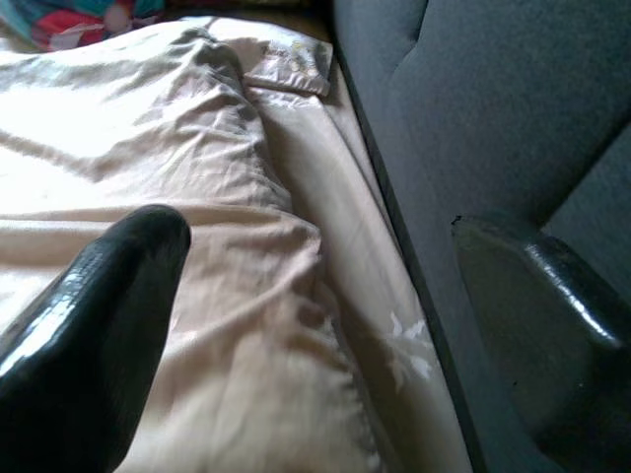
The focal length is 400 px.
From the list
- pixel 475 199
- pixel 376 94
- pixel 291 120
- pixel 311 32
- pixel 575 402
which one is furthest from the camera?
pixel 311 32

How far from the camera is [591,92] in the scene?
0.197 meters

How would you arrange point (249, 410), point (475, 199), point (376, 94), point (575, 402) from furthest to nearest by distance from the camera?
1. point (376, 94)
2. point (475, 199)
3. point (249, 410)
4. point (575, 402)

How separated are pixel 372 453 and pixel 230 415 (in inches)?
3.08

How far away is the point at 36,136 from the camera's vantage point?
1.227 feet

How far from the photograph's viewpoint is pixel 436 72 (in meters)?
0.359

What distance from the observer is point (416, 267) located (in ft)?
1.407

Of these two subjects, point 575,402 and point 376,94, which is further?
point 376,94

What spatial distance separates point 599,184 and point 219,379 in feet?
0.709

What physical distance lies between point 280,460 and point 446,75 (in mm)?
312

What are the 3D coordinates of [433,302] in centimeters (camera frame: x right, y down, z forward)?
(11.1, 7.1, 38.8)

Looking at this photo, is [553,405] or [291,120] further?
[291,120]

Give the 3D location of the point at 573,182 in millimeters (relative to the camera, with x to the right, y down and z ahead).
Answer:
(135, -24, 213)

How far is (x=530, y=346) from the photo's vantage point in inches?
2.84

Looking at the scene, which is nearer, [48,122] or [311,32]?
[48,122]

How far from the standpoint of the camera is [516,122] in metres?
0.250

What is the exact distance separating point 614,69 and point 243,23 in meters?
0.663

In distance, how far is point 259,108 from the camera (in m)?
0.607

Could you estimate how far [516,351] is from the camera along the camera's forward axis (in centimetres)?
7.7

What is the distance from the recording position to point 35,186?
33.6 cm

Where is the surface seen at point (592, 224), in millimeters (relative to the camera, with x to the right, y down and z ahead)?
(138, -2, 203)

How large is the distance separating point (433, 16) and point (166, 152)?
0.880ft

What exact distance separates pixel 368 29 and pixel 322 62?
0.529ft
